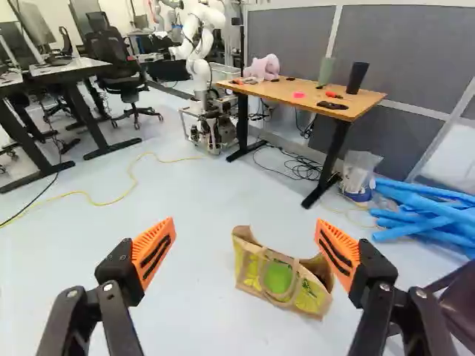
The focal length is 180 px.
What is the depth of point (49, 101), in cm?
288.3
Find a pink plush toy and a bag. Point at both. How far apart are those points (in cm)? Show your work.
Pink plush toy: pixel (266, 67), depth ≈ 127.7 cm
Bag: pixel (295, 285), depth ≈ 75.6 cm
Gap in the image plane ≈ 128.5 cm
Depth gap = 127.7 - 75.6 = 52.1 cm
Straight-line distance = sqrt(gap in the image plane^2 + depth gap^2) = sqrt(128.5^2 + 52.1^2) = 138.7 cm
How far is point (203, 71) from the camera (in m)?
1.350
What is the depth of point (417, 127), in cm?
114.3
